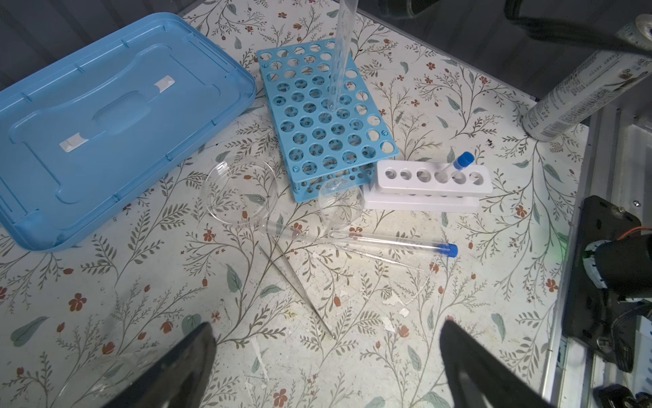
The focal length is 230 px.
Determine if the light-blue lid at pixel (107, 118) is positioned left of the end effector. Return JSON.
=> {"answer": true}
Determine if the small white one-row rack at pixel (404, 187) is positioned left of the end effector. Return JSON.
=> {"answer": false}
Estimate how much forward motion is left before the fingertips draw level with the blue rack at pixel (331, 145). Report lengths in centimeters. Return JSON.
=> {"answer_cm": 20.9}
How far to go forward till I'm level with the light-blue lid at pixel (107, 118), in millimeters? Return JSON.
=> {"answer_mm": 281}
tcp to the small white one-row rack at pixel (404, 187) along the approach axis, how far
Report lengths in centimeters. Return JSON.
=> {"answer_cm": 18.3}
